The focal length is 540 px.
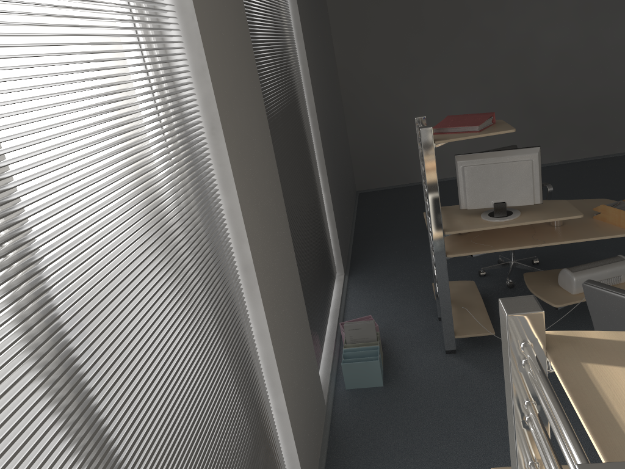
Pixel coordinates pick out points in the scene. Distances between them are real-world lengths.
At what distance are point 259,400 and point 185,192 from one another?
980mm

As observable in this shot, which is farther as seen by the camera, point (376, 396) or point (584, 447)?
point (376, 396)

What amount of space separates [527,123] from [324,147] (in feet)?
12.9

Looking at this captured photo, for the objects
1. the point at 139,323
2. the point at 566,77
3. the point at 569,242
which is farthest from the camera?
the point at 566,77

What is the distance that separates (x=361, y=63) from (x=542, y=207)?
459cm

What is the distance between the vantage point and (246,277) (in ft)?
7.26

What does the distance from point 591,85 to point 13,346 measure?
793cm

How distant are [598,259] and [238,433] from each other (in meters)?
3.88

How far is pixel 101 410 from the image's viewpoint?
1145 millimetres

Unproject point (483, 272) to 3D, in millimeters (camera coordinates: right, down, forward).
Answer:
(1488, 333, 4721)

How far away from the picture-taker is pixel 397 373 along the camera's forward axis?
362 cm

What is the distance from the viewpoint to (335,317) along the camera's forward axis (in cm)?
442

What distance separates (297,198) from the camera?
3691 mm

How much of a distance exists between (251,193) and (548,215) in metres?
2.04

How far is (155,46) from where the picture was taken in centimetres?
187

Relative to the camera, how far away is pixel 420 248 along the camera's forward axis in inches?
221

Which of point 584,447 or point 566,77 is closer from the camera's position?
point 584,447

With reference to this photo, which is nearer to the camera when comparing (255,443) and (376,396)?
(255,443)

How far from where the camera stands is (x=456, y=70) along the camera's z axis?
738 centimetres

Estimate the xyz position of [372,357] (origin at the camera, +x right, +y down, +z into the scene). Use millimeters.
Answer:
(386, 797, 3507)

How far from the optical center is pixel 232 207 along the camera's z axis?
6.95ft

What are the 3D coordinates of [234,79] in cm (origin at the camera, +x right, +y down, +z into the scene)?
(-33, -65, 226)

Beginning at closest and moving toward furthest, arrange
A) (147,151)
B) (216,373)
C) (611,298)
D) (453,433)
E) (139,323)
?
(139,323) < (147,151) < (216,373) < (611,298) < (453,433)
